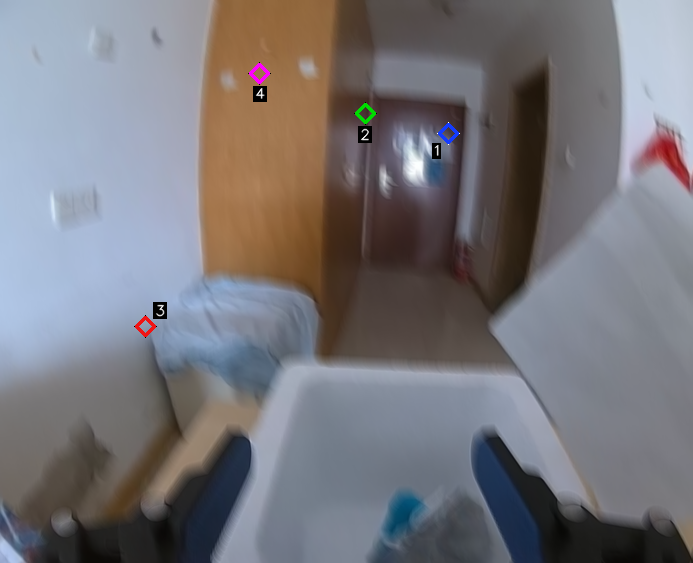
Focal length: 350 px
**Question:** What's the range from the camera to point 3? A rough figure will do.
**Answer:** 1.1 m

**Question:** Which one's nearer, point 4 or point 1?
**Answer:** point 4

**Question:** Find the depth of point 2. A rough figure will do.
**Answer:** 2.9 m

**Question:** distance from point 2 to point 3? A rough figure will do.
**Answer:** 2.5 m

